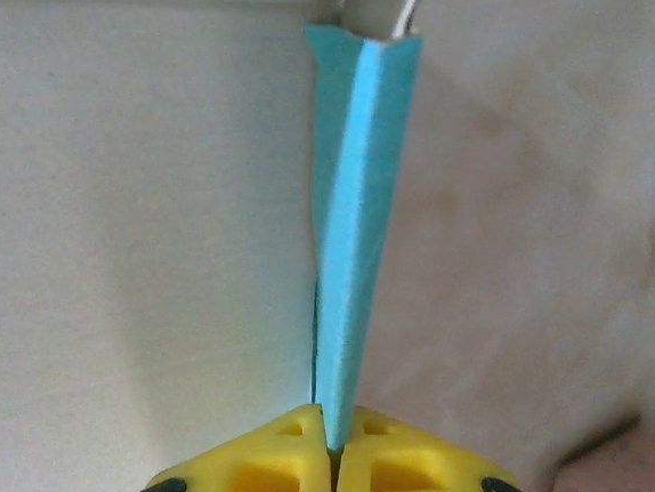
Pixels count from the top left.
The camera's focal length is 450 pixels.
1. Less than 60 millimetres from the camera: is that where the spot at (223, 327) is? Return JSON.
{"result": false}
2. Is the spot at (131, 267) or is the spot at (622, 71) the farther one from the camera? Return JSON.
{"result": "spot at (622, 71)"}
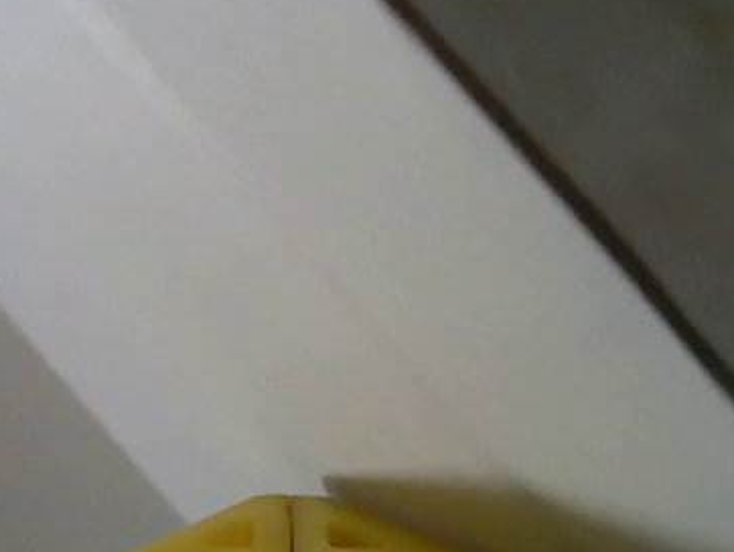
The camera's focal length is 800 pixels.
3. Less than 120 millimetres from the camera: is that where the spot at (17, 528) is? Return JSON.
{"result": false}
